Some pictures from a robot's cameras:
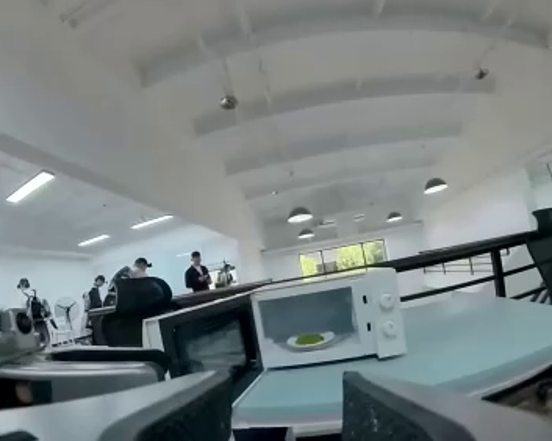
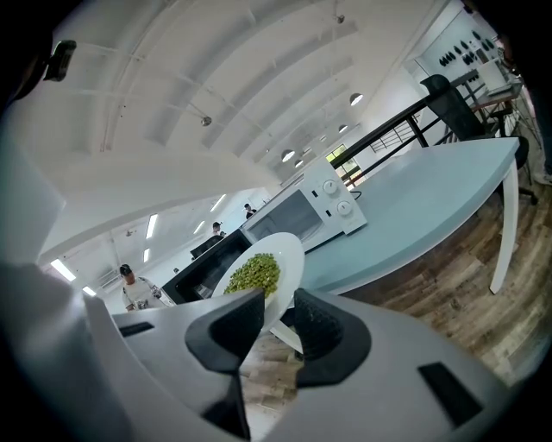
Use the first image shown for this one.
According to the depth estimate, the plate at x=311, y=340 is 0.69 m from the camera.
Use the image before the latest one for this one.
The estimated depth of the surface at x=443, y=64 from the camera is 2.97 m.
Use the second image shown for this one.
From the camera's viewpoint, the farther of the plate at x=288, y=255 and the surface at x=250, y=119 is the surface at x=250, y=119.
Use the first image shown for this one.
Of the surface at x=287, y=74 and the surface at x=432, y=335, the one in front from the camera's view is the surface at x=432, y=335.
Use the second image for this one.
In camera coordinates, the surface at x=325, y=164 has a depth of 0.34 m.
